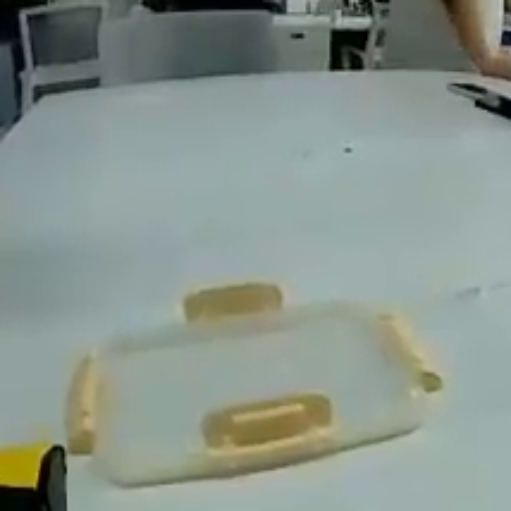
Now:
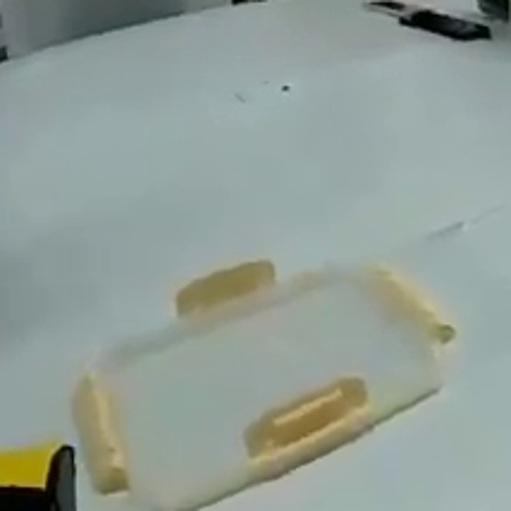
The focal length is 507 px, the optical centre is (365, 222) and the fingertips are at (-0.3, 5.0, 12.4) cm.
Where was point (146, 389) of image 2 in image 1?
[137, 378]
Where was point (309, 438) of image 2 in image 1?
[269, 444]
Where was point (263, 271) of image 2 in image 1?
[270, 294]
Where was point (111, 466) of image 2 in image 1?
[81, 428]
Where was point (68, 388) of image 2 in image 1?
[71, 368]
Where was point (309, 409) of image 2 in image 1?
[268, 415]
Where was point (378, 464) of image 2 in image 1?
[340, 486]
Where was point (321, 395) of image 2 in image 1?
[282, 404]
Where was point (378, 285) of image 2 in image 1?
[379, 327]
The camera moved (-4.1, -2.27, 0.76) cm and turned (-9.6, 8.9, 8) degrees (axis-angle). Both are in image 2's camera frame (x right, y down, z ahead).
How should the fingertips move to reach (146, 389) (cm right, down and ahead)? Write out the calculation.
Match in image 1: (137, 378)
Lens distortion: noticeable, but triangulation still works here
Without the rotation = (137, 378) rotated by (9.6, -8.9, -8) degrees = (67, 334)
Shift in x = 67 - 146 = -79 px
Pixels from centre = 67 - 365 = -298 px
Depth = (focal length * move right - pixels from centre * move ahead) / shift = (507 * (-4.1) - (-298) * 0.76) / (-79) = (-2078.7 - (-226.48)) / (-79) = -1852.22 / (-79) = 23.4 cm
Right of the camera: about -11.3 cm
Down from the camera: about 8.6 cm
Offset = (right, down, depth) - fingertips = (-11.3, 8.6, 23.4) - (-0.3, 5.0, 12.4) = (-11.0, 3.6, 11.0) cm
Would closing now pinch that exact spot? no
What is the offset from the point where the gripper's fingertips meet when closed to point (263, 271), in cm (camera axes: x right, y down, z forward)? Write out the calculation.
Match in image 1: (270, 294)
Lens distortion: small
Without the rotation = (270, 294) rotated by (9.6, -8.9, -8) degrees = (193, 228)
Shift in x = 193 - 263 = -70 px
Pixels from centre = 193 - 365 = -172 px
Depth = (focal length * move right - pixels from centre * move ahead) / shift = (507 * (-4.1) - (-172) * 0.76) / (-70) = (-2078.7 - (-130.72)) / (-70) = -1947.98 / (-70) = 27.8 cm
Right of the camera = (x - centre x) * depth / focal length = (263 - 365) * 27.8 / 507 = -5.6 cm
Down from the camera = (y - centre y) * depth / focal length = (271 - 222) * 27.8 / 507 = 2.7 cm
Offset = (right, down, depth) - fingertips = (-5.6, 2.7, 27.8) - (-0.3, 5.0, 12.4) = (-5.3, -2.3, 15.4) cm
Would closing now pinch that exact spot? no
